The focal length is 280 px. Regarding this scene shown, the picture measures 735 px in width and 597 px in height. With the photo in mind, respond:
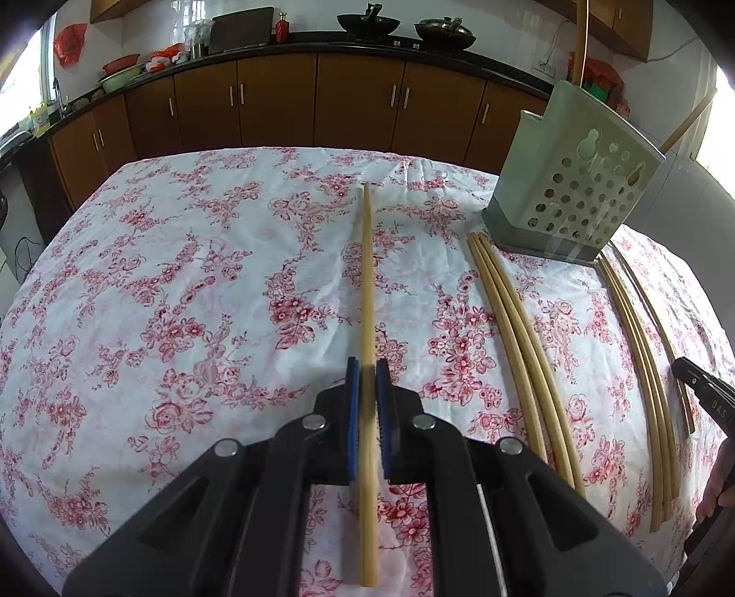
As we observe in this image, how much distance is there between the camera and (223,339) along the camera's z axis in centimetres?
13.1

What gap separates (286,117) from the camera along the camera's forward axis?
3.558 ft

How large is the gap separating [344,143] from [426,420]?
54.26 inches

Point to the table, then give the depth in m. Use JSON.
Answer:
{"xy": [161, 275], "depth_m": 0.151}

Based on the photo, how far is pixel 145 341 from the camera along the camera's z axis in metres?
0.121

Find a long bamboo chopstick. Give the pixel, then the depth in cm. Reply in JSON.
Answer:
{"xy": [367, 284], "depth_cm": 16.2}

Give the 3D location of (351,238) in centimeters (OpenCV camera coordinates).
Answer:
(-1.0, -4.2, 19.0)

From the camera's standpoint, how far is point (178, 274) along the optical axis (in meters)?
0.153

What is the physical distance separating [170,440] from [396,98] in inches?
53.20

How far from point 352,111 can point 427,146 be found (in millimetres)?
397

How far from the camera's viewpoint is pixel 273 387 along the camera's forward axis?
12.0 cm

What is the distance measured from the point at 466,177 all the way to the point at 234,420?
310 millimetres

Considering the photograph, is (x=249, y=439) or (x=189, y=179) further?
(x=189, y=179)

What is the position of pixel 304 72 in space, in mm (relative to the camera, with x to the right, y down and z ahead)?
(-268, -989, 915)

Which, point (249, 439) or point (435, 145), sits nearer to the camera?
point (249, 439)

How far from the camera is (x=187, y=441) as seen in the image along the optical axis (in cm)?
9.6

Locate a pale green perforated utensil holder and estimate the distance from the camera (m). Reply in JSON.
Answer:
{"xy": [574, 183], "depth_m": 0.151}

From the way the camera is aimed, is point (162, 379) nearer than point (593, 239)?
Yes

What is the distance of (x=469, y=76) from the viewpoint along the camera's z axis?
894 mm

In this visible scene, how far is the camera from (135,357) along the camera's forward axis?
0.114m
